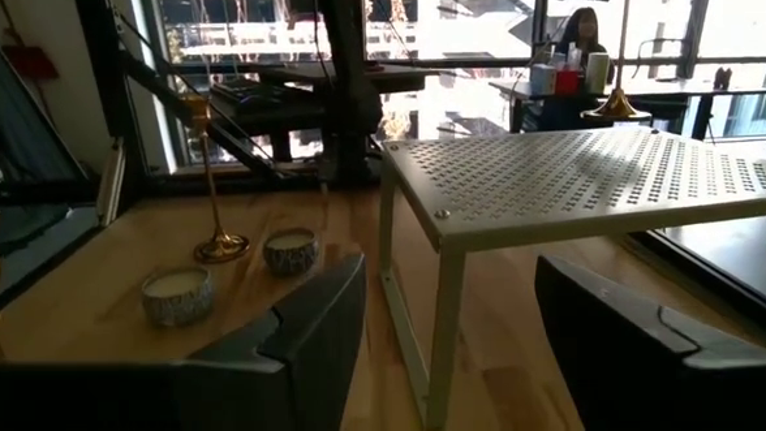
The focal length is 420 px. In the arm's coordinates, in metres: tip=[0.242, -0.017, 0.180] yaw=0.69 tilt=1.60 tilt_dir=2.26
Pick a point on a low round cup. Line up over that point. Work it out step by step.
Low round cup: pixel (177, 292)
Spot straight below the gripper: below the image
Offset right in the image: about -0.246 m
Offset up in the image: about 0.250 m
Image right, in the arm's axes = (cos(yaw), sin(yaw)) = (cos(0.69), sin(0.69)) = (0.771, 0.637)
Image up, in the arm's axes = (-sin(yaw), cos(yaw)) = (-0.637, 0.771)
Move = offset right * image right + offset up * image up = -0.246 * (0.771, 0.637) + 0.250 * (-0.637, 0.771) = (-0.349, 0.036) m
Goal = tip + move = (0.242, -0.017) + (-0.349, 0.036) = (-0.107, 0.019) m
Distance to move = sqrt((-0.349)^2 + 0.036^2) = 0.351 m
Lined up before the move (within 0.02 m)? 0.351 >= 0.02, so no
